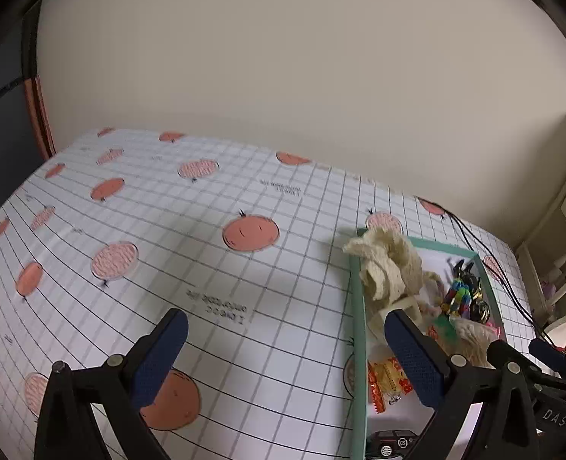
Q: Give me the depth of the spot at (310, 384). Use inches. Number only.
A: 6.9
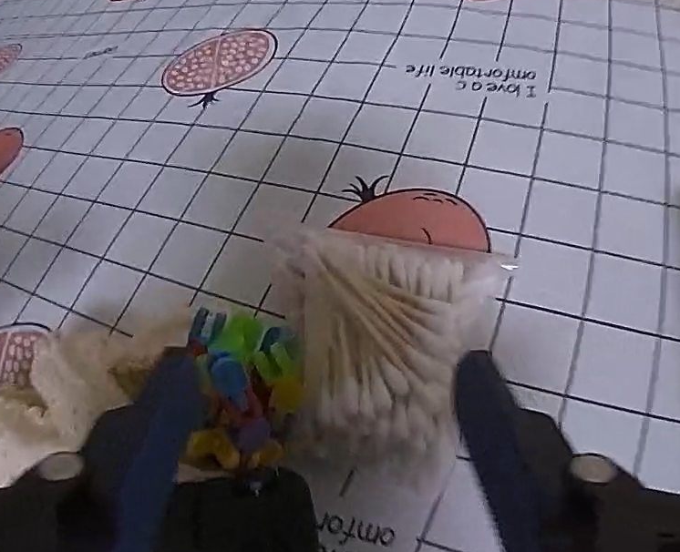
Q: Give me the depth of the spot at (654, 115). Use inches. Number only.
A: 8.8
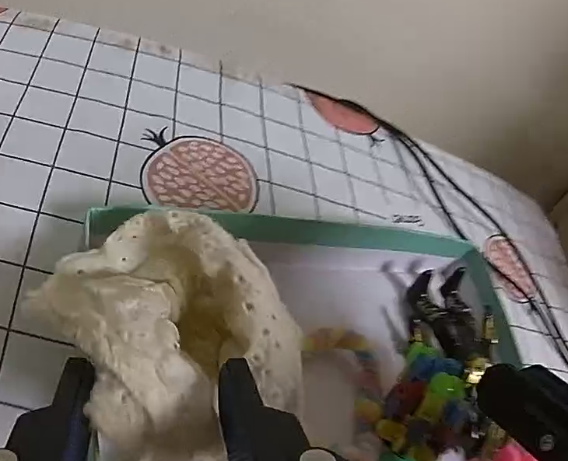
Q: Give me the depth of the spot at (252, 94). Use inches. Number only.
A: 12.5
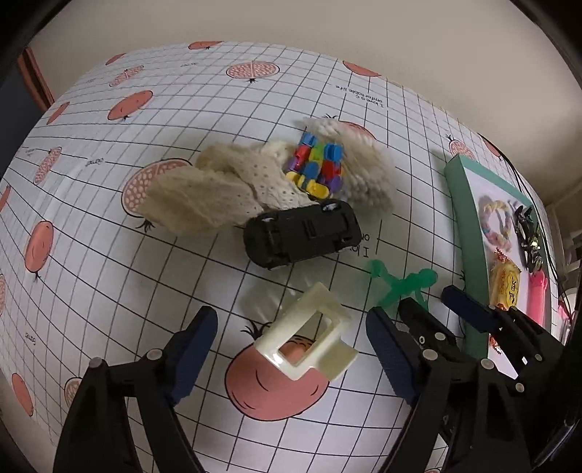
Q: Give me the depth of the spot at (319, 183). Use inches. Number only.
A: 5.4
